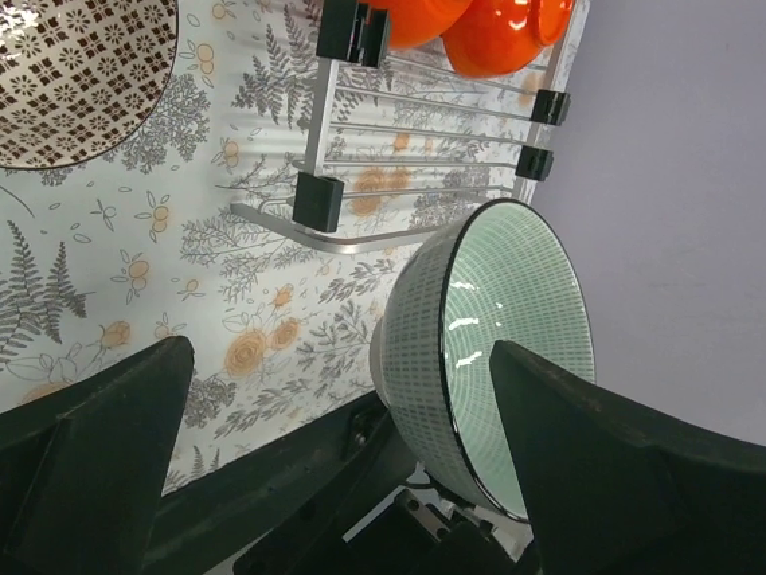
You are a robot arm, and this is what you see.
Looking down the gripper's axis, how far ahead of the tips is the dish rack at (352, 34), in inches? Answer in a sentence.
It's 7.4 in.
how far forward must the claw go to be level with the white patterned bowl at (493, 276)
I need it in inches. Tell me briefly.
2.5 in along the approach axis.
From the jaws, how far left or right is the dish rack at (352, 34), in inches? Answer in a sentence.
I'd say 0.2 in right.
Must the end effector translate rightward to align with the white patterned bowl at (493, 276)? Answer yes or no.
yes
